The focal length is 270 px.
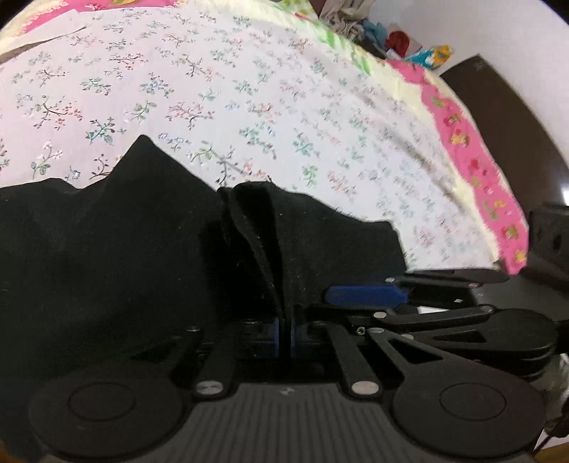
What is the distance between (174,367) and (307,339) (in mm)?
54

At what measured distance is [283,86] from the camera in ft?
1.249

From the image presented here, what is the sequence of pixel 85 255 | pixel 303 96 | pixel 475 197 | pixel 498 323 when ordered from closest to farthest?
pixel 498 323, pixel 85 255, pixel 303 96, pixel 475 197

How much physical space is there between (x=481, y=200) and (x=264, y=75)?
94.9cm

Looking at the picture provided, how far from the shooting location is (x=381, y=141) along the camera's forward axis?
1.677ft

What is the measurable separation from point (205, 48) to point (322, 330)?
0.439 m

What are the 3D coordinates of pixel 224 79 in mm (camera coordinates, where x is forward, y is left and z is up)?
(311, 88, 233)

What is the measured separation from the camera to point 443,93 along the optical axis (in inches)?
42.27

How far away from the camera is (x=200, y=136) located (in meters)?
0.244

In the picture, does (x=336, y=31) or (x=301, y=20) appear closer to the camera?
(x=301, y=20)

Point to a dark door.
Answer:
(504,118)

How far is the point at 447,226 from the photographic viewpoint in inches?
19.91

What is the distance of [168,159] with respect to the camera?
16.2 cm

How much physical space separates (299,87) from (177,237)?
38.7 centimetres

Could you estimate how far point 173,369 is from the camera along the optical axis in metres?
0.064

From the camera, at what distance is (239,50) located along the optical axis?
1.210 ft

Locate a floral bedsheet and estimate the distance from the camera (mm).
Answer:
(221, 82), 306 mm

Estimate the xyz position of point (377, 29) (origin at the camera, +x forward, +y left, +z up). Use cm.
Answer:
(140.8, -68.2, 163.1)
